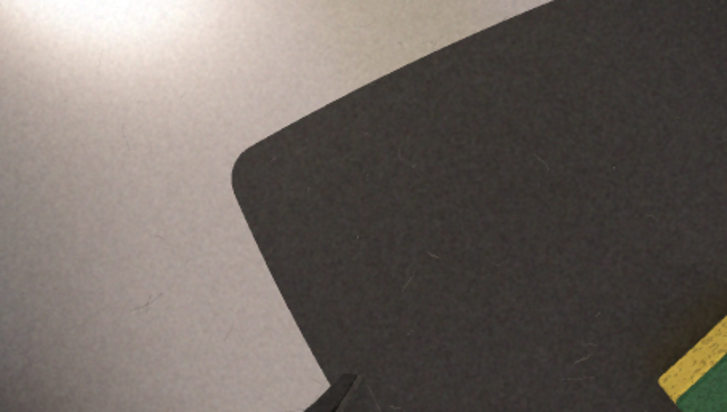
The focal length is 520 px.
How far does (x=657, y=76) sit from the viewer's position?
7.36 inches

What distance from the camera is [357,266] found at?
22.1cm

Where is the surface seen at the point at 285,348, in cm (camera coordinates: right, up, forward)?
(-3.8, -6.5, 23.3)

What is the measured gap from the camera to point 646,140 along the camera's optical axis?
0.190 metres

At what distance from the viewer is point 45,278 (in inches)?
10.39

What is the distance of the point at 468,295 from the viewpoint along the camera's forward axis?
21.2 centimetres

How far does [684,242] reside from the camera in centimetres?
19.0

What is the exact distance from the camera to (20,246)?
26.7 centimetres

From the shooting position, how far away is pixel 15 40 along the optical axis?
259 mm

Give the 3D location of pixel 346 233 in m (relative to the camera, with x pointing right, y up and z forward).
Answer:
(-0.007, -0.012, 0.221)

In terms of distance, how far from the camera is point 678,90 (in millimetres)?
185
